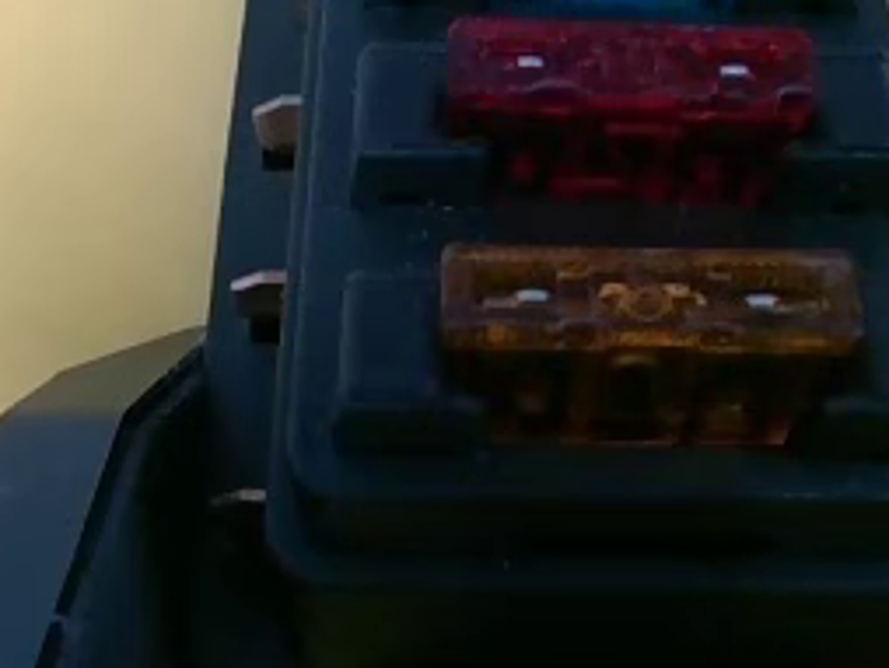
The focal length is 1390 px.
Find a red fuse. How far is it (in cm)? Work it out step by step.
Location: (663, 113)
Opposite edges: (444, 105), (812, 117)
Size in the image = sqrt((812 - 444)**2 + (117 - 105)**2) = 368 px
Physical size ~ 2.0 cm
Depth = focal length * physical size / size in the image = 1390 * 2.0 / 368 = 7.6 cm
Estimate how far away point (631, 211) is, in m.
0.08
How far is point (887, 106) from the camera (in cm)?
8.1
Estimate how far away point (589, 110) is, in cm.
7.5
